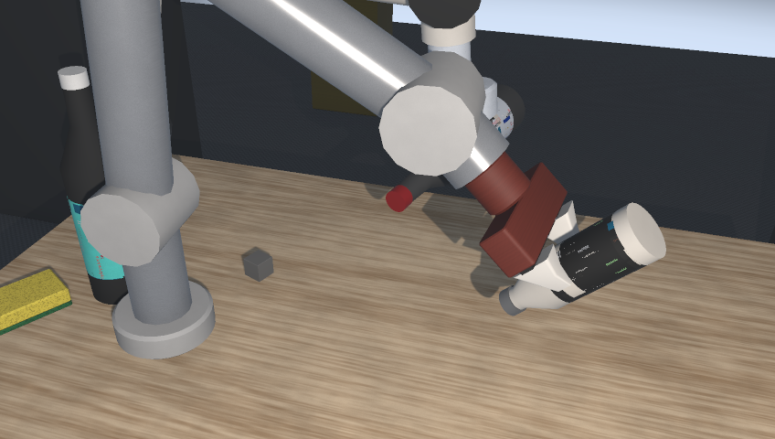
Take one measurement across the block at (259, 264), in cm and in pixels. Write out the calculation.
Actual size ≈ 4.3 cm
Edge pixels: (245, 274), (271, 257)
Size in pixels = √((271 − 245)² + (274 − 257)²) = 31 px
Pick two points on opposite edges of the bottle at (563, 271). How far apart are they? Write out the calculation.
Actual size ≈ 17.8 cm
Edge pixels: (501, 303), (657, 225)
Size in pixels = √((657 − 501)² + (303 − 225)²) = 174 px
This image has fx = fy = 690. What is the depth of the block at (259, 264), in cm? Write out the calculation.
Distance from the camera = focal length × actual size ÷ size in pixels = 690 × 4.3 ÷ 31 = 95.7 cm
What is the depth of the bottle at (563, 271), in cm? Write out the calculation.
Distance from the camera = focal length × actual size ÷ size in pixels = 690 × 17.8 ÷ 174 = 70.6 cm
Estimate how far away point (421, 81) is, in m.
0.614
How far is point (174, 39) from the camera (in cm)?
274.3
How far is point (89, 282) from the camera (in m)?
0.934
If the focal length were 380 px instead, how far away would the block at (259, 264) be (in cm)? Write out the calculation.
Distance from the camera = focal length × actual size ÷ size in pixels = 380 × 4.3 ÷ 31 = 52.7 cm
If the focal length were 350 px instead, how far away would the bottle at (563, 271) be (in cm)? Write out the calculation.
Distance from the camera = focal length × actual size ÷ size in pixels = 350 × 17.8 ÷ 174 = 35.8 cm
